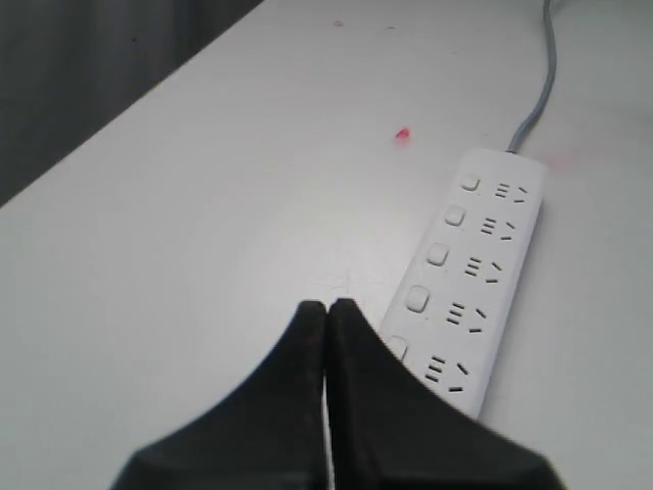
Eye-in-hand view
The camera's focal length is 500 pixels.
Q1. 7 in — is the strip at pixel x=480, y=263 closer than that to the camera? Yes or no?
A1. no

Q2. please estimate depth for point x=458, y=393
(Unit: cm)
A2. Maybe 28.5 cm.

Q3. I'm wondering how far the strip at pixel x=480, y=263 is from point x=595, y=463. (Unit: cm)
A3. 13.2 cm

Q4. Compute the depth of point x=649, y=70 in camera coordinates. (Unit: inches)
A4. Looks like 22.0 in.

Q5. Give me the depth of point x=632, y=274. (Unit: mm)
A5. Depth: 376 mm.

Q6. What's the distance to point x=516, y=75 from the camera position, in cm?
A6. 56.9 cm or so.

